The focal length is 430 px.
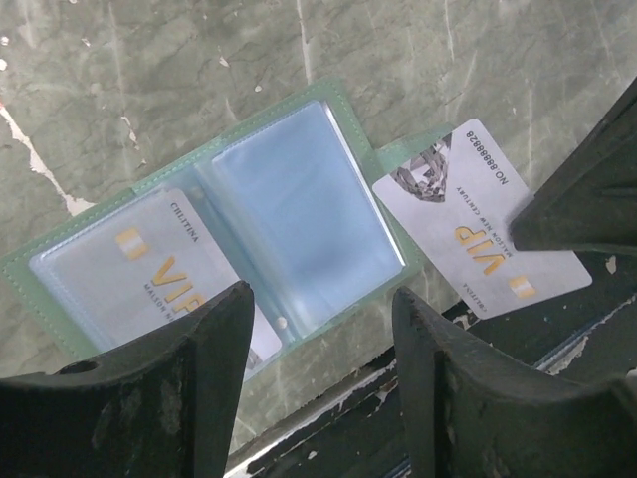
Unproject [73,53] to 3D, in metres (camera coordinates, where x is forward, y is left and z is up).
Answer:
(0.171, 0.096, 0.072)

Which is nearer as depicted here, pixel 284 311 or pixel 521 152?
pixel 284 311

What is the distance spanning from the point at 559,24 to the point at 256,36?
6.65 inches

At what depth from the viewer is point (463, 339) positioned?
0.310ft

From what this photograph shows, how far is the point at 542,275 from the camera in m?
0.173

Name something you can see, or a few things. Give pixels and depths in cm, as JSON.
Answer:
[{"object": "pale grey-white plastic credit card", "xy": [157, 284], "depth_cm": 17.8}, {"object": "sage-green folding card holder", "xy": [218, 240], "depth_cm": 18.6}]

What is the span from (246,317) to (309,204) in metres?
0.073

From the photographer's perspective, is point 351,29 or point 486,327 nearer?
point 351,29

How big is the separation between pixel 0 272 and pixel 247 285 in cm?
10.9

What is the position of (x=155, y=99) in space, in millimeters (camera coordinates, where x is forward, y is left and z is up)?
(182, 67, 58)

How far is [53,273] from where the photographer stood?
0.166 meters

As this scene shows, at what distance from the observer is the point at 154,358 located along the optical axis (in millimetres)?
82

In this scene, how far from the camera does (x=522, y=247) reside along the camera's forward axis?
0.543 feet

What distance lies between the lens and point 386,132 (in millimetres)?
212

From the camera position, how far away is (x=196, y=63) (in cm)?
18.4

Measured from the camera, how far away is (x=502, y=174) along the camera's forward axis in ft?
0.524

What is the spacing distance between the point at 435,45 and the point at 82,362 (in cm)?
20.5

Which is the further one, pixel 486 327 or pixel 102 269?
pixel 486 327
